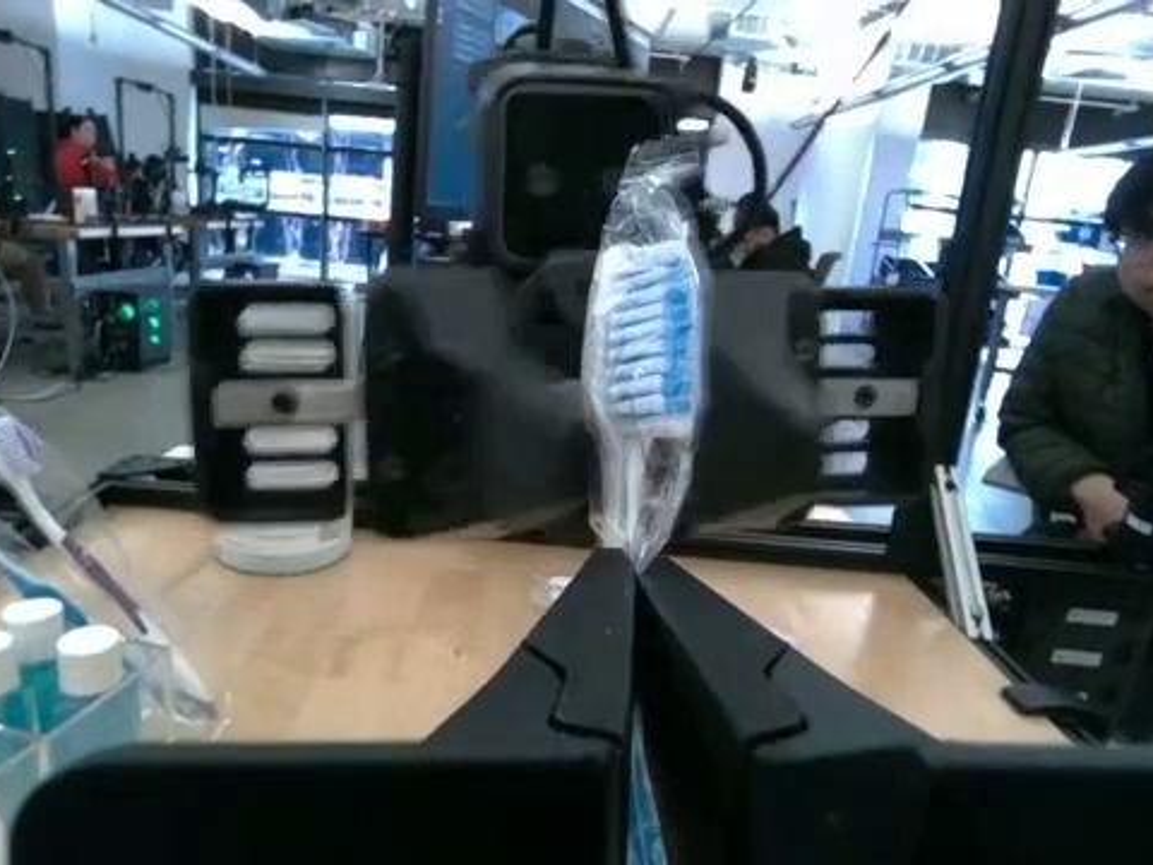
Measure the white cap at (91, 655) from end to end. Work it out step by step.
True size ≈ 2.8 cm
Endpoints: (91, 625), (91, 695)
Apparent size = 695 − 625 = 70 px
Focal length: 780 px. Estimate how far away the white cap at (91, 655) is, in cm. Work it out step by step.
Distance from the camera = focal length × true size ÷ apparent size = 780 × 2.8 ÷ 70 = 31.2 cm
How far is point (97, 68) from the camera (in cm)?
445.7
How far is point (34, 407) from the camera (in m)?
3.658
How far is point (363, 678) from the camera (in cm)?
47.2
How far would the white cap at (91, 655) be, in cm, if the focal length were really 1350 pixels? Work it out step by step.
Distance from the camera = focal length × true size ÷ apparent size = 1350 × 2.8 ÷ 70 = 54.0 cm
